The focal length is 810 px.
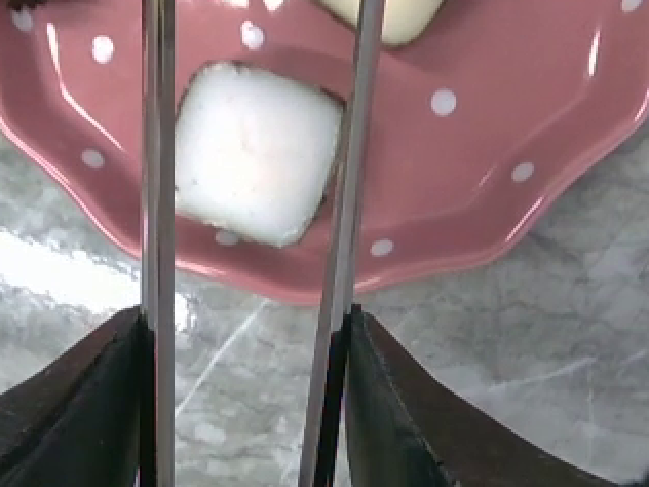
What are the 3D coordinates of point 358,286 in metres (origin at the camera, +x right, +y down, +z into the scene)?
(0.009, 0.012, 0.220)

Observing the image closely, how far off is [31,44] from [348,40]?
0.298 ft

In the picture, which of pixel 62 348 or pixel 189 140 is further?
pixel 62 348

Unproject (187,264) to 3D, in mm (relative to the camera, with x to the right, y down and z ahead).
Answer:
(-38, 6, 223)

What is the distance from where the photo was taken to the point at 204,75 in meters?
0.20

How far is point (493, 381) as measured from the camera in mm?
246

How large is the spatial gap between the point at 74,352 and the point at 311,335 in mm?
135

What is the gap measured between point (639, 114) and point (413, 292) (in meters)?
0.08

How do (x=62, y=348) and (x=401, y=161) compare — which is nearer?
(x=401, y=161)

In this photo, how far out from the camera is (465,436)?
0.292 ft

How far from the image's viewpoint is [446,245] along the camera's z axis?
8.68 inches

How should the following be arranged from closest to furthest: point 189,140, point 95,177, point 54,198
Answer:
point 189,140, point 95,177, point 54,198

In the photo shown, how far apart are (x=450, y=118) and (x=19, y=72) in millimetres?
122

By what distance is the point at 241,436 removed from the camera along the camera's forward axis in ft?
0.84

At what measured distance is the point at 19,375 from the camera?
10.12 inches

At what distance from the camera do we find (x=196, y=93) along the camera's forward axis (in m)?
0.20

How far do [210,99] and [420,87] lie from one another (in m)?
0.06

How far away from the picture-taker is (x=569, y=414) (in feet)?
0.81

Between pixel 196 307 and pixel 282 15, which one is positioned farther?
pixel 196 307

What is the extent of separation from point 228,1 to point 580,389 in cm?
15.2

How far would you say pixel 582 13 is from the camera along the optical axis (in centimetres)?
21.8

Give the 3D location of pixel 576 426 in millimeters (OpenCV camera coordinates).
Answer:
(75, 54, 247)

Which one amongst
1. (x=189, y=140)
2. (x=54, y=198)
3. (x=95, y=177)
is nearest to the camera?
(x=189, y=140)
